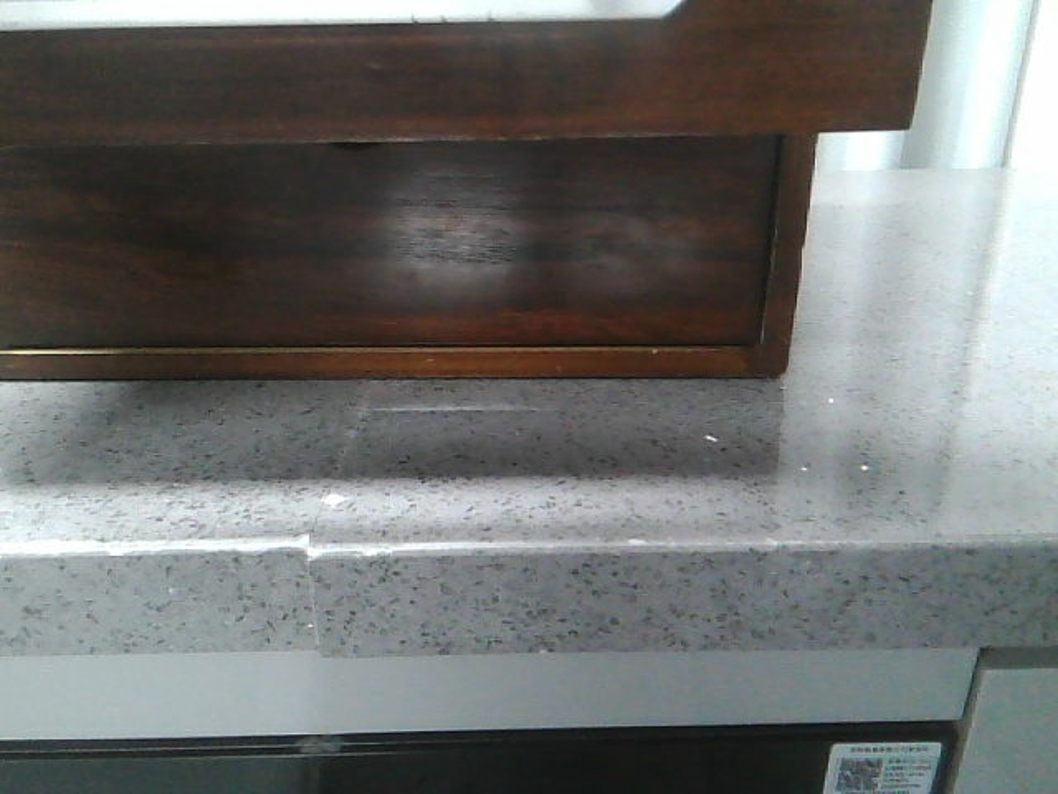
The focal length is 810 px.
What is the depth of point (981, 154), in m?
0.811
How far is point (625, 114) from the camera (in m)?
0.208
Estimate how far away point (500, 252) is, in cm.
32.5
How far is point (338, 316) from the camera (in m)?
0.336
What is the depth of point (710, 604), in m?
0.244
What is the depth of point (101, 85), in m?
0.201
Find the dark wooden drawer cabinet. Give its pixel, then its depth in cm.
(164, 219), 32.2 cm
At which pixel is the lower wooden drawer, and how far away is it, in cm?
(541, 243), 32.7 cm
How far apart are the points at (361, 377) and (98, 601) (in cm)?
13.5
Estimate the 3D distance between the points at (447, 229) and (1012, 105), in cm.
74.7
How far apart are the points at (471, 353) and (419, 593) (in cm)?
12.9
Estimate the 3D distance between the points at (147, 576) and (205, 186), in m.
0.155
